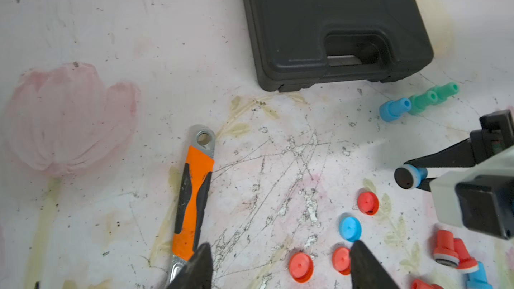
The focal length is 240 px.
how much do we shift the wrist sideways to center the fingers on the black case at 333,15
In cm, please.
Right: 6.0 centimetres.
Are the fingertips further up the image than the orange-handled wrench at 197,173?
No.
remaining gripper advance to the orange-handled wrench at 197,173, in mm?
131 millimetres.
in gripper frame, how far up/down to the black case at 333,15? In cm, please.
Up: 6.2 centimetres.
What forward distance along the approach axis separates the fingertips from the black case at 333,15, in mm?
239 millimetres.
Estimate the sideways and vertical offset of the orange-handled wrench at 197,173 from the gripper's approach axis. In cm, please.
Left: 8.5 centimetres, then down: 6.7 centimetres.
